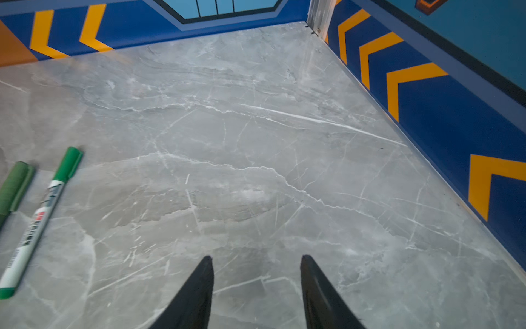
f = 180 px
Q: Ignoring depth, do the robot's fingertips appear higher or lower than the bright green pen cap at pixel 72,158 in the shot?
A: The robot's fingertips are lower in the shot.
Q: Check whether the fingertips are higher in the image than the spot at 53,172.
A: No.
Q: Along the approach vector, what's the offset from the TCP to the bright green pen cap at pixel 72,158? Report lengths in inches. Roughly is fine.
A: The bright green pen cap at pixel 72,158 is 5 in ahead.
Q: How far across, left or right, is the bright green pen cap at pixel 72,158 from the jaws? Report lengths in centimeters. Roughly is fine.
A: Best guess: 22 cm to the left.
